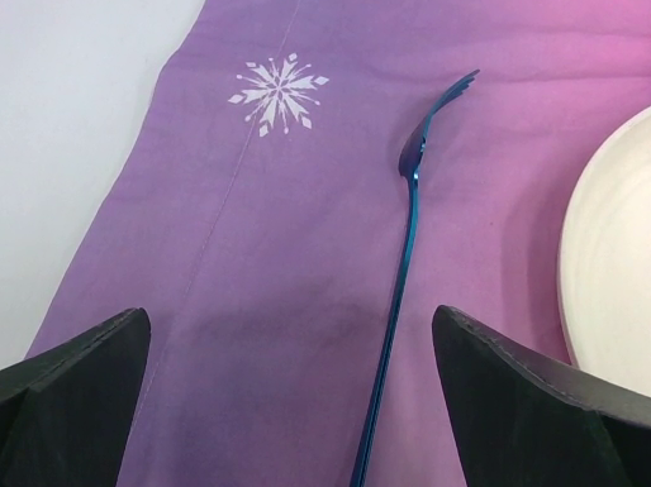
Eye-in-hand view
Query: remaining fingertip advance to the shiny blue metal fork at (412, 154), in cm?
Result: 8.8 cm.
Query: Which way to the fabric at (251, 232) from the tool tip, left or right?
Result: Left.
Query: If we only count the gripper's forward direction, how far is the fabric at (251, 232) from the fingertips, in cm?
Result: 5.5 cm.
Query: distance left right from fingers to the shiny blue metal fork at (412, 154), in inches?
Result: Right by 2.1 in.
